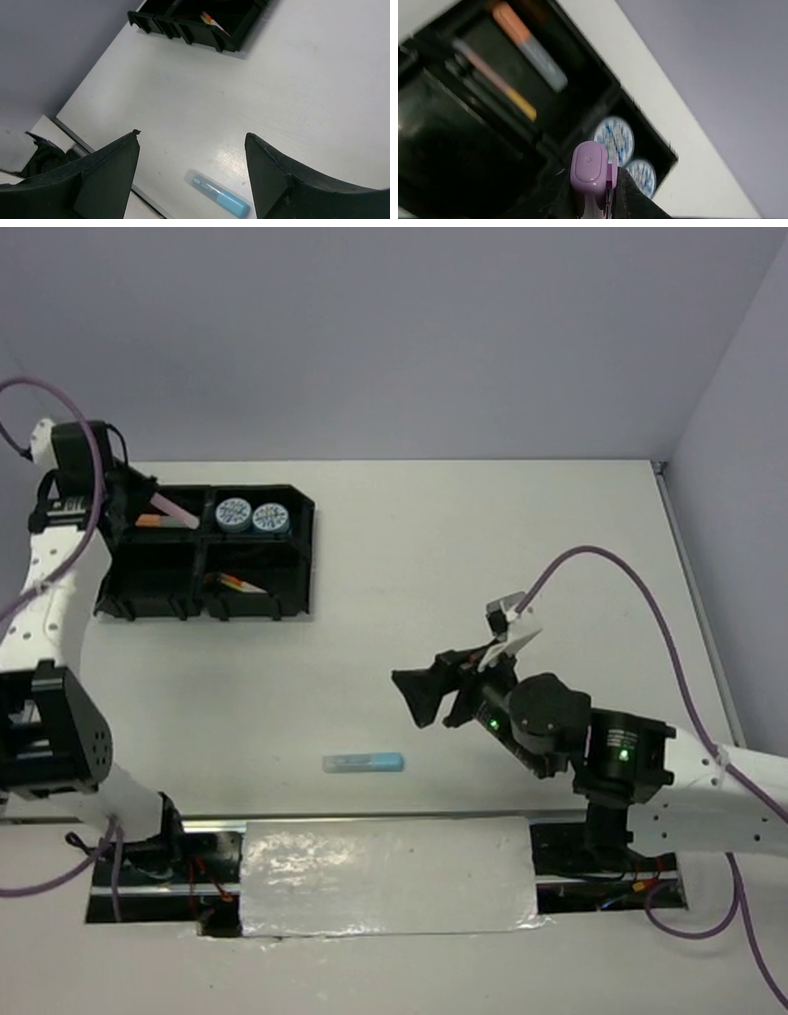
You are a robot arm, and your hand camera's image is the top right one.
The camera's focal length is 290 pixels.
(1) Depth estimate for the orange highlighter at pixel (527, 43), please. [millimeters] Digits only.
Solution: 345
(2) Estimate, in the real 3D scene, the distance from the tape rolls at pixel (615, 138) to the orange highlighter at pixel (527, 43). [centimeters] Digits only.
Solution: 15.7
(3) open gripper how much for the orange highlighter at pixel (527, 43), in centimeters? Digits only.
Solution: 2.4
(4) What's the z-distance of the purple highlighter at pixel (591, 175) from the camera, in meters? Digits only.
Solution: 0.117
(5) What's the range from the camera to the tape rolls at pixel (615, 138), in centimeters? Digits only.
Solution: 35.7
